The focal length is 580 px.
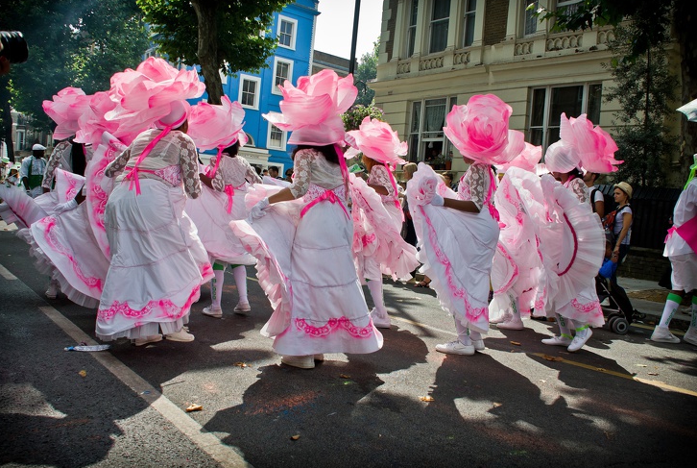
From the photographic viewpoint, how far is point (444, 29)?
726 inches

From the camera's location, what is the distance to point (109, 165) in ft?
16.1

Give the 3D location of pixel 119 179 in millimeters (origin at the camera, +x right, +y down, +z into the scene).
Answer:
(-1971, -471, 4969)

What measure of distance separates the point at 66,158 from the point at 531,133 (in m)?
13.0

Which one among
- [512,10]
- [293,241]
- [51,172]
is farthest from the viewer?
[512,10]

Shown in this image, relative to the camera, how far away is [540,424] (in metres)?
3.92

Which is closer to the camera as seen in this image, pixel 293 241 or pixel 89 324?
pixel 293 241

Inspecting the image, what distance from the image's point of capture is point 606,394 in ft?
15.6

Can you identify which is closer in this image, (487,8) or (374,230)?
(374,230)

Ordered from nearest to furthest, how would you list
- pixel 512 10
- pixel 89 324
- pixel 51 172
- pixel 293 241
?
pixel 293 241, pixel 89 324, pixel 51 172, pixel 512 10

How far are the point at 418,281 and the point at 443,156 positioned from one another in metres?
8.13

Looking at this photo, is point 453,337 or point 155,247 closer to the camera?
point 155,247

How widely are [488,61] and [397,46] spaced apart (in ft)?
12.2

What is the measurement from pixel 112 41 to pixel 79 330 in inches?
621

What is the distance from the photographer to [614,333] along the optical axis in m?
7.50

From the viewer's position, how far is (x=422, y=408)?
159 inches

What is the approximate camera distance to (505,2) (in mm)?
16768

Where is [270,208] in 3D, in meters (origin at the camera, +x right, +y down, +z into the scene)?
(-0.64, -0.21, 4.73)

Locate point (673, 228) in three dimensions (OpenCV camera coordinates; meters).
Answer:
(4.00, -0.07, 7.18)

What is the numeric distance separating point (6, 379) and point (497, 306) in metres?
5.27

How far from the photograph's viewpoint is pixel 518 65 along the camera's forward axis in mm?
16378

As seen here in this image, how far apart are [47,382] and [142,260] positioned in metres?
1.19

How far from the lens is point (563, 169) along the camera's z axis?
609 centimetres
